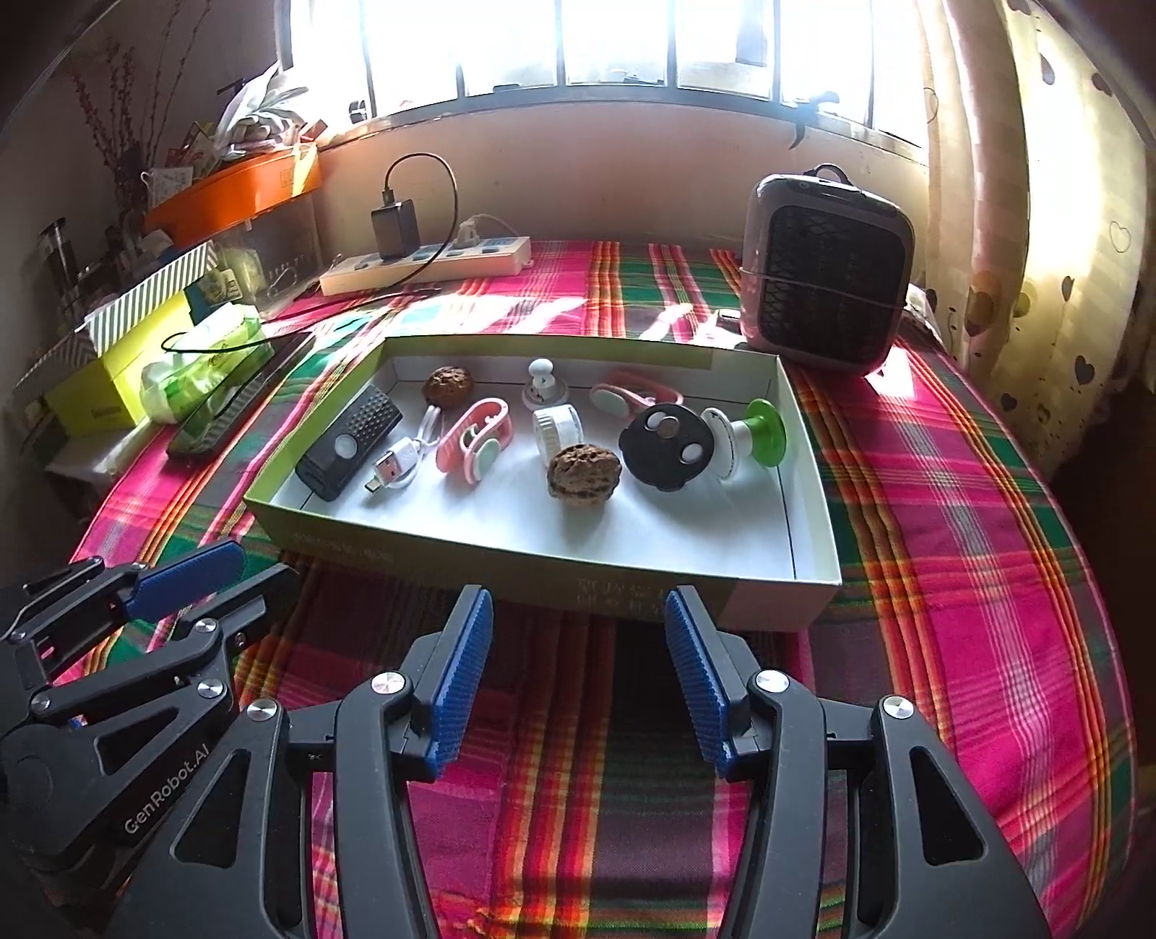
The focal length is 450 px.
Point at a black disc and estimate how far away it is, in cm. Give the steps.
Pixel: (669, 446)
Endpoints: (630, 474), (702, 417)
Apparent span = √((702 - 630)² + (474 - 417)²) = 92 px
Physical span ≈ 4.2 cm
Distance = focal length × physical span / apparent span = 450 × 4.2 / 92 = 20.5 cm
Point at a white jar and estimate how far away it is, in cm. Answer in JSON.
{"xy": [558, 428], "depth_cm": 19.9}
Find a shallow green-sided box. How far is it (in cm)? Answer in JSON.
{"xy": [651, 589], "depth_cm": 13.9}
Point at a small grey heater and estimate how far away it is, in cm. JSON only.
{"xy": [828, 279], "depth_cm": 22.8}
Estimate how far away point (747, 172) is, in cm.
43.9
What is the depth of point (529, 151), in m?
0.463
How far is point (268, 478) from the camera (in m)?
0.174
